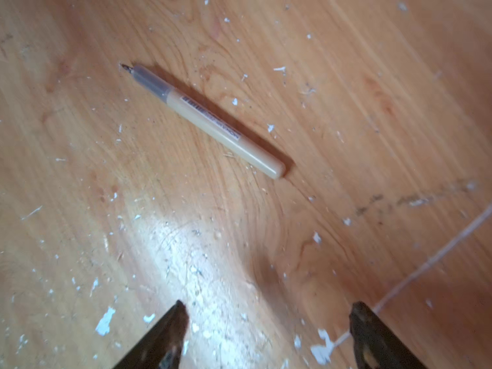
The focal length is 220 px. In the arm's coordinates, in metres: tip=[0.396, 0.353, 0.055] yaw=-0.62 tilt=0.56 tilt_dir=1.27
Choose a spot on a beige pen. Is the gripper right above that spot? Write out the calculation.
Beige pen: at (189, 109)
Where the gripper would land: (276, 287)
Offset right in the picture ≈ -0.049 m
Offset up in the picture ≈ 0.096 m
Picture right, in the arm's axes = (cos(yaw), sin(yaw)) = (cos(-0.62), sin(-0.62)) = (0.814, -0.581)
Picture up, in the arm's axes = (-sin(yaw), cos(yaw)) = (0.581, 0.814)
Move = offset right * picture right + offset up * picture up = -0.049 * (0.814, -0.581) + 0.096 * (0.581, 0.814) = (0.016, 0.107) m
New position = tip + move = (0.396, 0.353) + (0.016, 0.107) = (0.412, 0.460) m
Length of the move = sqrt(0.016^2 + 0.107^2) = 0.108 m
Lined up (within 0.02 m)? 0.108 >= 0.02, so no
